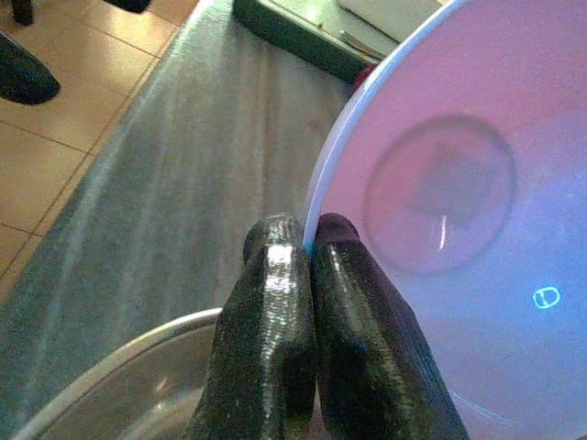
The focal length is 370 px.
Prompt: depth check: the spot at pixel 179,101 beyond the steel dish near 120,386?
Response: yep

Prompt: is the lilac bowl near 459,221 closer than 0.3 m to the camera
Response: yep

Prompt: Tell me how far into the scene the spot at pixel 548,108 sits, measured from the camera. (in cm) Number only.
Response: 12.5

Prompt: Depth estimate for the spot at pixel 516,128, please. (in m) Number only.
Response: 0.130

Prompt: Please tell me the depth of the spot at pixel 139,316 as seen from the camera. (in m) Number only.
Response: 0.131

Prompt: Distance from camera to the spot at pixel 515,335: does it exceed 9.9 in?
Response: nope

